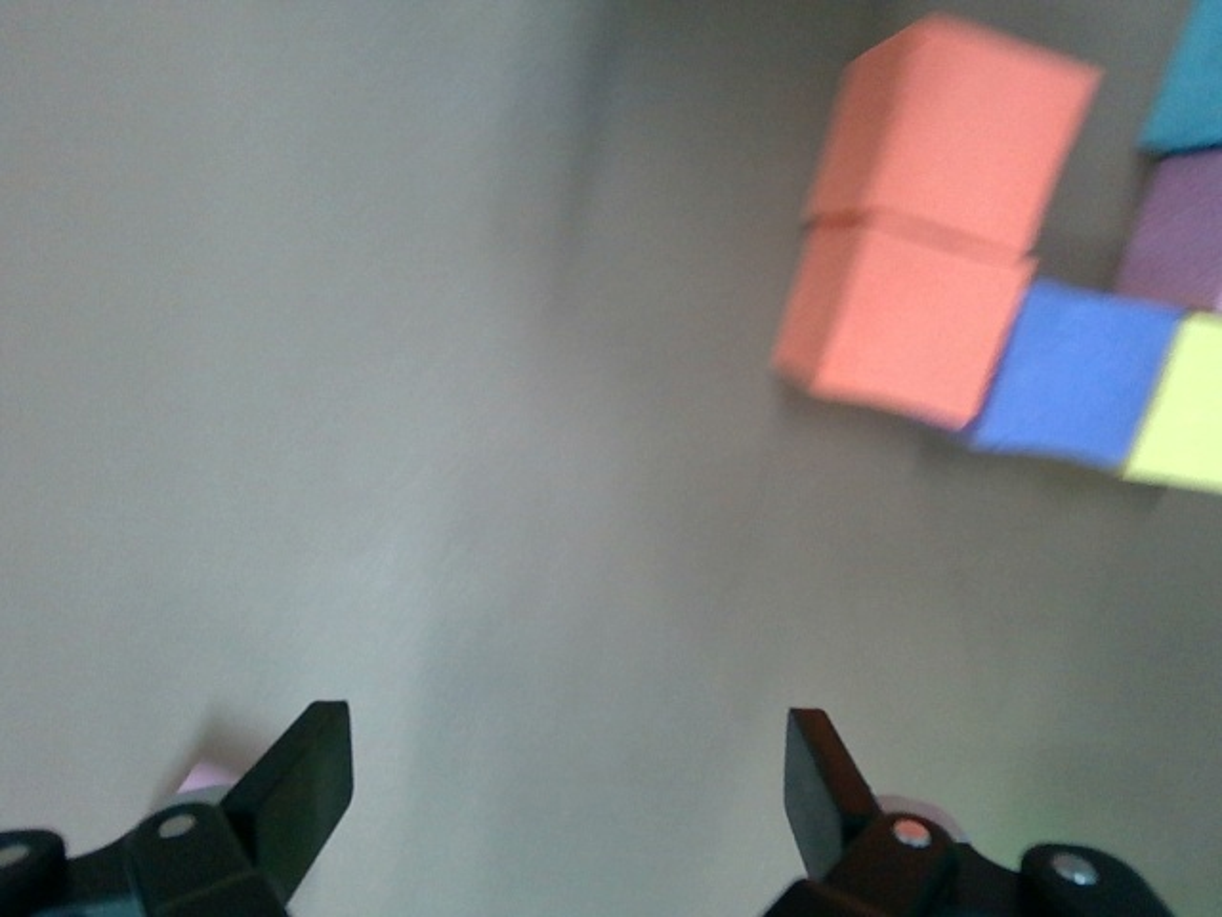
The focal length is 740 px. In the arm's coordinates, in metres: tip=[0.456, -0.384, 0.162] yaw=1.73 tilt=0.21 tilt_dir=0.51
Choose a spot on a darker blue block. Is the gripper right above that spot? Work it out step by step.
Darker blue block: at (1070, 373)
Where the gripper would land: (564, 502)
Gap right in the picture: about 0.185 m
Gap up in the picture: about 0.060 m
Picture right, in the arm's axes = (cos(yaw), sin(yaw)) = (cos(1.73), sin(1.73)) = (-0.159, 0.987)
Picture up, in the arm's axes = (-sin(yaw), cos(yaw)) = (-0.987, -0.159)
Move = gap right * picture right + gap up * picture up = 0.185 * (-0.159, 0.987) + 0.060 * (-0.987, -0.159) = (-0.089, 0.173) m
New position = tip + move = (0.456, -0.384) + (-0.089, 0.173) = (0.367, -0.211) m
Distance to move = sqrt((-0.089)^2 + 0.173^2) = 0.195 m
Lined up (within 0.02 m)? 0.195 >= 0.02, so no
